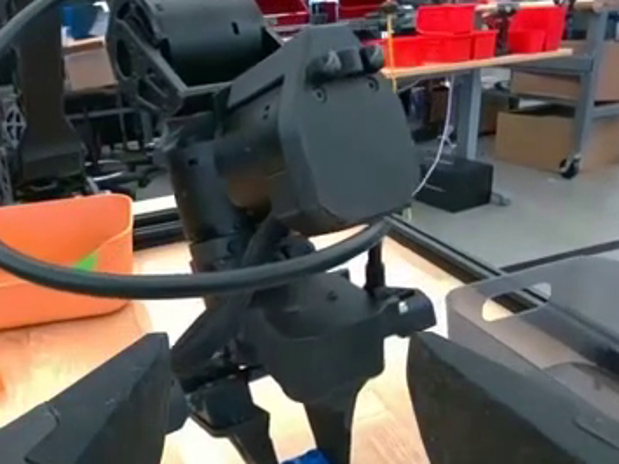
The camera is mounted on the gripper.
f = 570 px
<question>how far is it the surface at [553, 306] to the surface at [262, 124]
[cm]</question>
<answer>The distance is about 29.1 cm.</answer>
<question>Tell me if the surface at [262, 124] is nearer to the camera than 47 cm.</question>
<answer>yes</answer>
<question>Pick the nearer of the surface at [553, 306] and the surface at [433, 47].</question>
<answer>The surface at [553, 306] is the nearer one.</answer>
